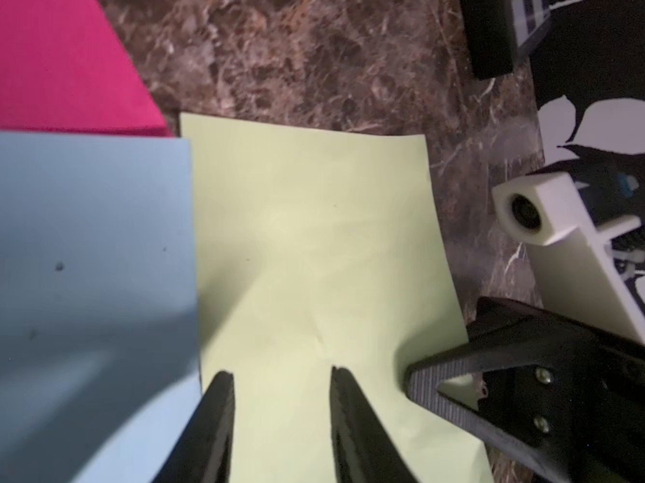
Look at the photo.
Question: If the camera had to face away from the blue paper seen at column 10, row 337, which way would it rotate, left or right?
Answer: right

Question: Which way should the blue paper seen at column 10, row 337 be pushed to move it toward the nearest side edge of the photo, right or left?
Answer: left

